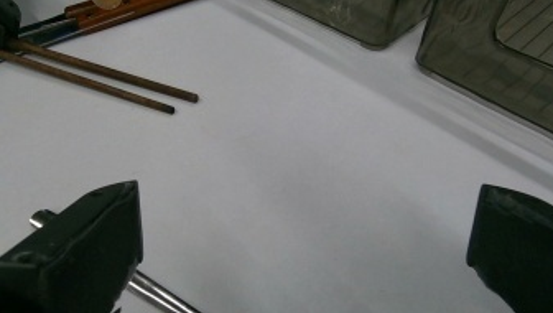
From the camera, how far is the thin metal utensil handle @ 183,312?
About 12.8 cm.
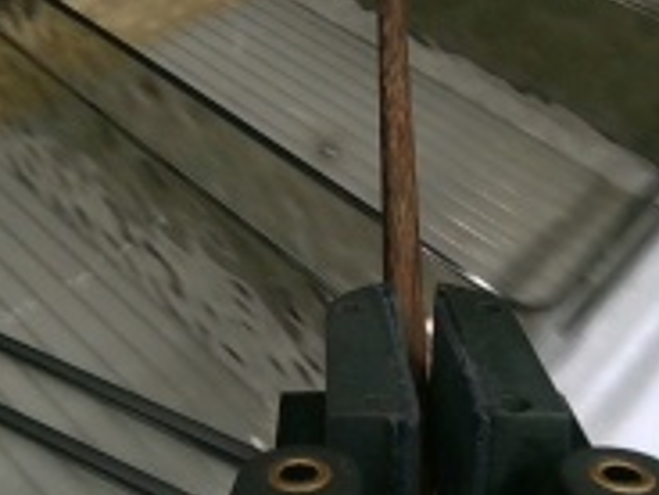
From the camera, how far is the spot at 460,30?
About 36.2 cm.
